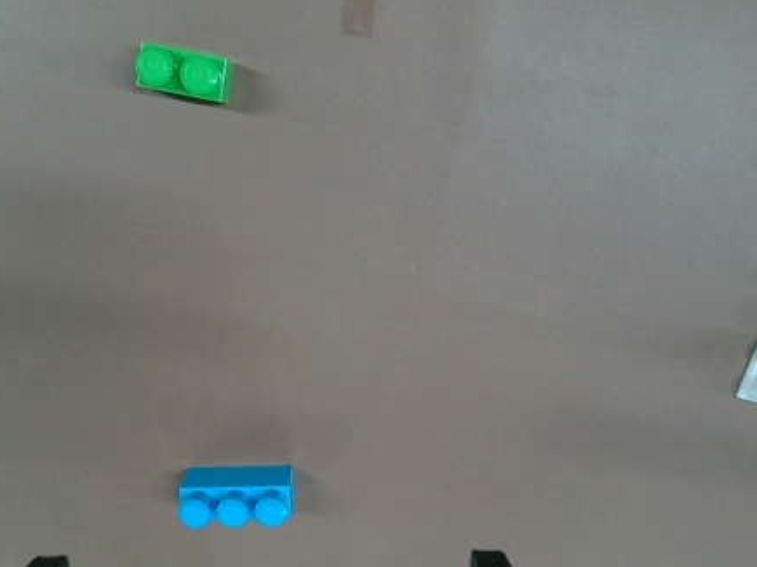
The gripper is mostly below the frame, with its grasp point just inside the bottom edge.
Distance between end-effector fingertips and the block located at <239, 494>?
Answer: around 41.5 centimetres
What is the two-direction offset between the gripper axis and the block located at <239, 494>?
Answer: 5.5 centimetres to the left; 12.7 centimetres down
